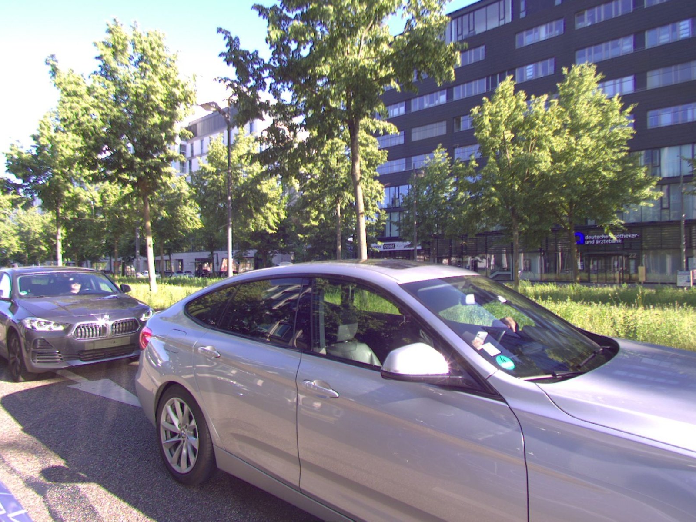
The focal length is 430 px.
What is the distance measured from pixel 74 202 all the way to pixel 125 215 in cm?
2197

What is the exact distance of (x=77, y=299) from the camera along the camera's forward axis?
6.24 metres

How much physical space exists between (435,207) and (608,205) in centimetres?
1079

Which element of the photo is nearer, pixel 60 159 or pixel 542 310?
pixel 542 310

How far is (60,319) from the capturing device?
17.6ft

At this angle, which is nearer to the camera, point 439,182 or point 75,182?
point 75,182

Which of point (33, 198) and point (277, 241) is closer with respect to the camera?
point (33, 198)

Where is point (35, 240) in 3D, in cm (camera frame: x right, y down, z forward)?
(-4565, -290, 6092)

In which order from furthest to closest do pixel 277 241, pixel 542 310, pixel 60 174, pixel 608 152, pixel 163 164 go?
pixel 277 241
pixel 608 152
pixel 60 174
pixel 163 164
pixel 542 310

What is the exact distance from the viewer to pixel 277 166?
11.7 m

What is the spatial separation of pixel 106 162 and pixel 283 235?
30301mm

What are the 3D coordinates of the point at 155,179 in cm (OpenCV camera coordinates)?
(-697, -286, 1537)

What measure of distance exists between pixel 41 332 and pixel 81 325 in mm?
439

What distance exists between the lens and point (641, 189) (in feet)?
92.2

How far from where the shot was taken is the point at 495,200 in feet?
57.9

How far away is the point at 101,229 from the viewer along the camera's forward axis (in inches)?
1715

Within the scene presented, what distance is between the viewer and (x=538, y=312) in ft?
9.46

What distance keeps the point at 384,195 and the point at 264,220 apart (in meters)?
10.5

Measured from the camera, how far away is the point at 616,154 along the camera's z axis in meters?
25.6

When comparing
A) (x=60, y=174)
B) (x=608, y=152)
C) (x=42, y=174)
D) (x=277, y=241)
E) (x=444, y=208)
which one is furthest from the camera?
(x=277, y=241)

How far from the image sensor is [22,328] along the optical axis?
5.28 m

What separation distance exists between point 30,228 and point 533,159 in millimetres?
68568

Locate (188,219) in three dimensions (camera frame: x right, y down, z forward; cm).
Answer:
(-1440, -361, 3827)
